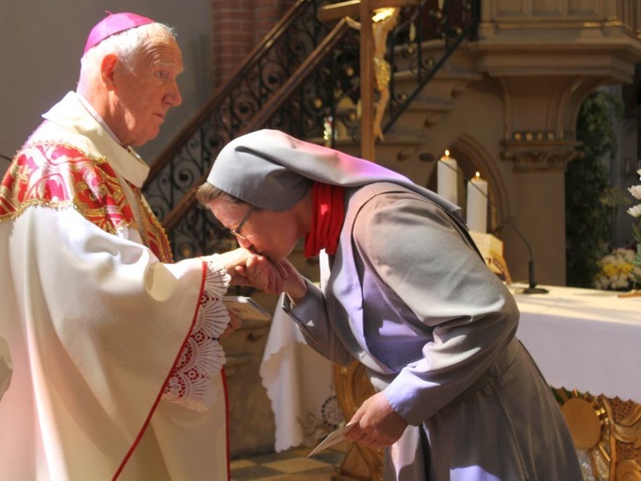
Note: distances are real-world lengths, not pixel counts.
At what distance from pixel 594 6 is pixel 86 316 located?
6037mm

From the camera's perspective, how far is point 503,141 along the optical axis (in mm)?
8049

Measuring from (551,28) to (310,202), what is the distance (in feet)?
19.1

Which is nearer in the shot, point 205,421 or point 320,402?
point 205,421

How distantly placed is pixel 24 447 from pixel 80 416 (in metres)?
0.22

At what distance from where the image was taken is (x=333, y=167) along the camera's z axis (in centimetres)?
217

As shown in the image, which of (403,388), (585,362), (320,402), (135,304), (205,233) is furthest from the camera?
(205,233)

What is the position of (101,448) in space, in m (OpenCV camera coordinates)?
(-0.64, 0.61, 2.78)

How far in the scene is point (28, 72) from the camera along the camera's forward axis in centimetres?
659

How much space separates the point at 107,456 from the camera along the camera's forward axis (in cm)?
278

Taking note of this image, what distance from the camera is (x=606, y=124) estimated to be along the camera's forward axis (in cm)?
981

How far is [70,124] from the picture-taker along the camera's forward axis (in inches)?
120

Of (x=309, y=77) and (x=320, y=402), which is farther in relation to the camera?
(x=309, y=77)

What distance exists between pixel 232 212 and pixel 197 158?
587 cm

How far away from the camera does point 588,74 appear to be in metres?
7.69

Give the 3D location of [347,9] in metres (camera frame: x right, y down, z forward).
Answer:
(0.14, -1.24, 5.16)

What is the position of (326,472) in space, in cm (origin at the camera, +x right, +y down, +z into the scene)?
(4, 134, 552)

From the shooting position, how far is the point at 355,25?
16.9 ft

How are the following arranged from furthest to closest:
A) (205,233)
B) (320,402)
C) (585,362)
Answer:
(205,233)
(320,402)
(585,362)

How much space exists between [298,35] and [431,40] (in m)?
1.22

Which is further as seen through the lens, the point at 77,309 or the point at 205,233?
the point at 205,233

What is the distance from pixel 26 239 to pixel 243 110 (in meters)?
4.72

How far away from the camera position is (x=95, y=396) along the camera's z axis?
277 cm
